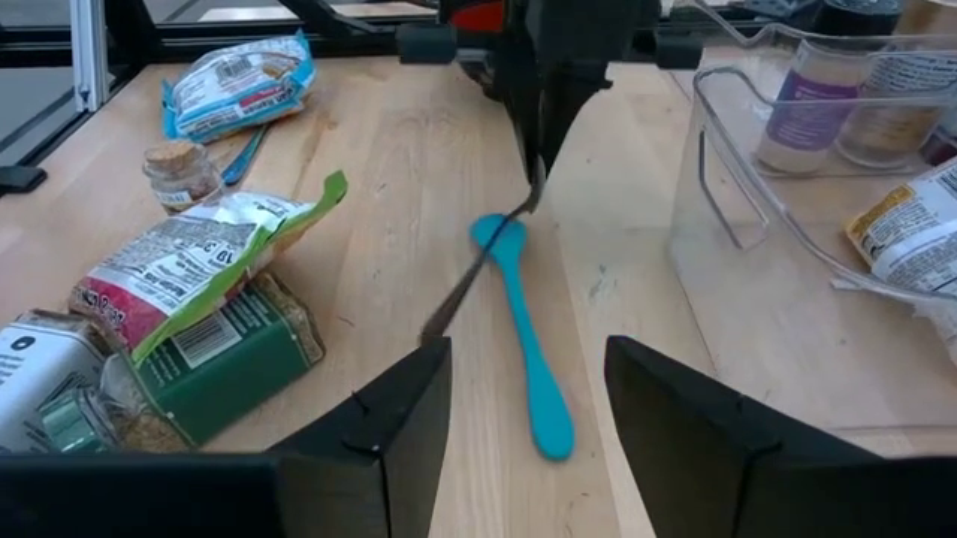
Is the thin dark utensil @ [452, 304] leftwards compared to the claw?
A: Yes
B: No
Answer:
A
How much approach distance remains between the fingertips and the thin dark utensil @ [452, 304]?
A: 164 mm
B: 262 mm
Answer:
A
